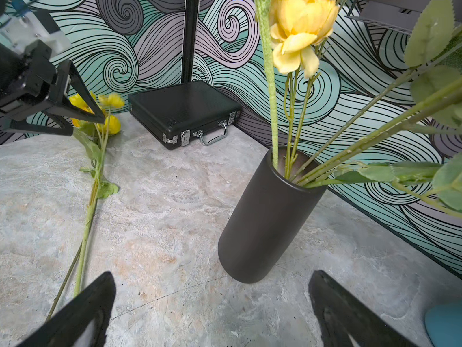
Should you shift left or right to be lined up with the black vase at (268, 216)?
right

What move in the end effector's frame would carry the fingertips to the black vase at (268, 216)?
Right by 0.070m, down by 0.062m, forward by 0.127m

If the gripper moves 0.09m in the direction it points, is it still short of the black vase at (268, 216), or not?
Yes

